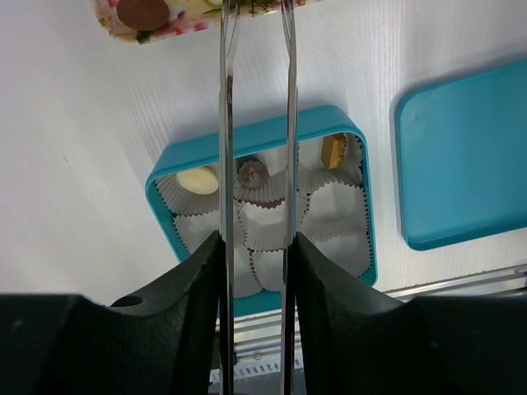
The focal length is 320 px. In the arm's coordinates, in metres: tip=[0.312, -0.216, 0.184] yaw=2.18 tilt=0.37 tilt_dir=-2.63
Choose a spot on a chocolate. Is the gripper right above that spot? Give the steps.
Chocolate: pixel (143, 16)
Spot straight below the gripper: (252, 149)
Gap right in the image: about -0.076 m
Gap up in the image: about 0.091 m
Image right, in the arm's axes = (cos(yaw), sin(yaw)) = (cos(2.18), sin(2.18)) = (-0.572, 0.820)
Image up, in the arm's axes = (-sin(yaw), cos(yaw)) = (-0.820, -0.572)
Move = gap right * image right + gap up * image up = -0.076 * (-0.572, 0.820) + 0.091 * (-0.820, -0.572) = (-0.031, -0.114) m
New position = tip + move = (0.312, -0.216) + (-0.031, -0.114) = (0.281, -0.330) m
Length of the move = sqrt((-0.031)^2 + (-0.114)^2) = 0.118 m
Lined up (within 0.02 m)? 0.118 >= 0.02, so no
